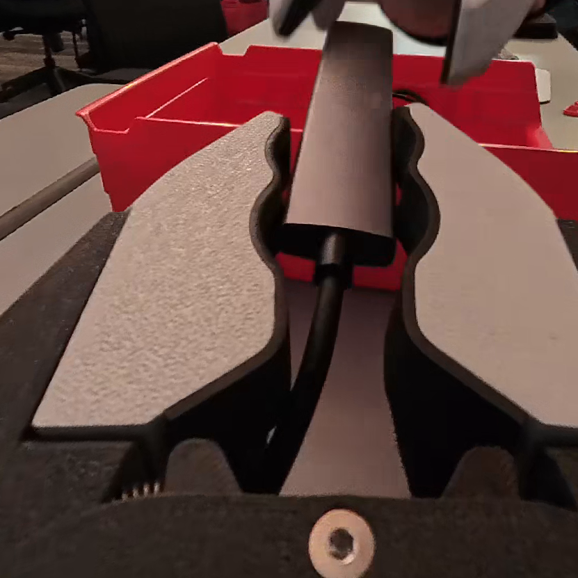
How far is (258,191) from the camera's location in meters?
0.098

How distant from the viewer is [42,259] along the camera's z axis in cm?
38.3

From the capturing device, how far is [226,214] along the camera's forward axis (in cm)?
9.4

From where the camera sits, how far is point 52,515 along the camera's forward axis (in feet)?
0.211

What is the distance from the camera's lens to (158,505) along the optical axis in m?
0.060

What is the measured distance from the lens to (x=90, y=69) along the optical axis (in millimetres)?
3318
